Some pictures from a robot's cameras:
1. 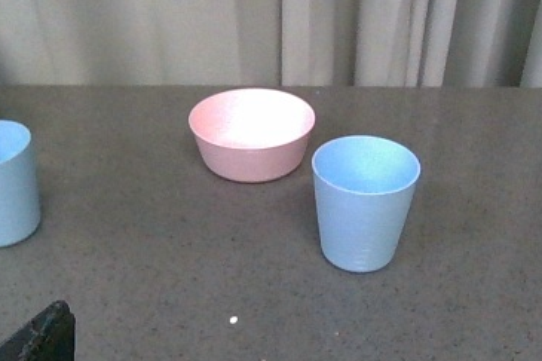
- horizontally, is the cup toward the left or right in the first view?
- right
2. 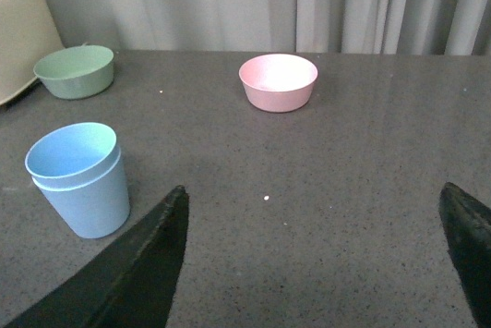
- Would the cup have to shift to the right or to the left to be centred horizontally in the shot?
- right
